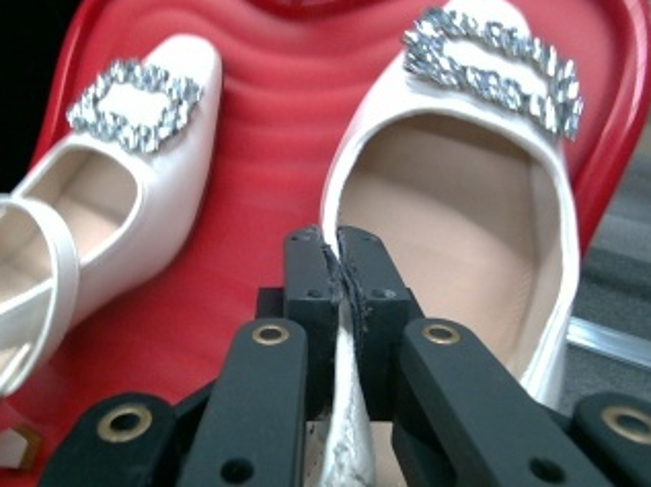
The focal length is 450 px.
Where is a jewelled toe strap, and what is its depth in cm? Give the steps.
Position in the image: (555, 107)
Endpoints: (411, 28), (581, 102)
Size in pixels = sqrt((581 - 411)^2 + (102 - 28)^2) = 185 px
True size ≈ 5.7 cm
Distance = focal length * true size / size in pixels = 450 * 5.7 / 185 = 13.9 cm
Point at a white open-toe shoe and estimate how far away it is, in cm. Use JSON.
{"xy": [50, 245], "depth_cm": 15.0}
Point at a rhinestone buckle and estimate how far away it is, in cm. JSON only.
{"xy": [140, 138], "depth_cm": 17.6}
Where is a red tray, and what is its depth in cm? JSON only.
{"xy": [307, 46], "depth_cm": 20.7}
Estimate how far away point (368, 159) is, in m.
0.167
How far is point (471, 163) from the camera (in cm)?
15.3
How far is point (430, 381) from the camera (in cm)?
6.4
